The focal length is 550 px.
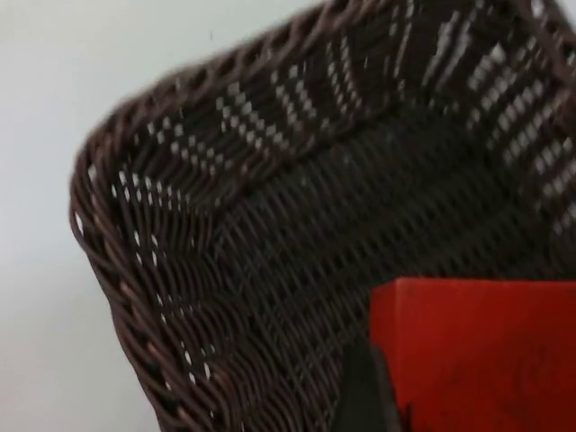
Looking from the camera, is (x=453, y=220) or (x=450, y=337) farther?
(x=453, y=220)

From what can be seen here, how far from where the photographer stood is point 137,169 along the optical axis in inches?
7.91

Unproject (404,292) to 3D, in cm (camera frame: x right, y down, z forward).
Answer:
(2.1, 1.1, 9.8)

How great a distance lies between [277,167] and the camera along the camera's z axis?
239 mm

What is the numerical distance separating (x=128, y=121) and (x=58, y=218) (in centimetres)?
8.2

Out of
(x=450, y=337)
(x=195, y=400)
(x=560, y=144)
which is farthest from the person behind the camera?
(x=560, y=144)

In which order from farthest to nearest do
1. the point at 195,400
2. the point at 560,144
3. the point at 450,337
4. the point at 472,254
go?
the point at 472,254 → the point at 560,144 → the point at 195,400 → the point at 450,337

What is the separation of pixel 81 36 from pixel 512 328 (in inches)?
9.74

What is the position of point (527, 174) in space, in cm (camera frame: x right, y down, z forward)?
(9.9, -2.4, 22.9)

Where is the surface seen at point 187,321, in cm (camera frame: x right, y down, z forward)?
(-3.7, 3.4, 20.4)

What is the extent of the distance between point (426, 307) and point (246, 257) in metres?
0.147

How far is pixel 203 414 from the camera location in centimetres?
18.1

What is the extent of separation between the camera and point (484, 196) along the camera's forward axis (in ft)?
0.776

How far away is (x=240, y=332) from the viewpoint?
226mm

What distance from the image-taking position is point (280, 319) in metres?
0.234

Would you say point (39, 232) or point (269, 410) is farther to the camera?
point (39, 232)

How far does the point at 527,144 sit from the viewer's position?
22.4 centimetres

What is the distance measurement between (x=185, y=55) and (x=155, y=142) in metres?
0.082

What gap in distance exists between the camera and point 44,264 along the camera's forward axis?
25.1 centimetres

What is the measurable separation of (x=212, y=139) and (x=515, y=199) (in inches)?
5.09

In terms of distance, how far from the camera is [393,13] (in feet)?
0.659

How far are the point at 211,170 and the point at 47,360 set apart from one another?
0.371 ft

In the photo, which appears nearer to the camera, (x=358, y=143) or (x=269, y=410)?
(x=269, y=410)
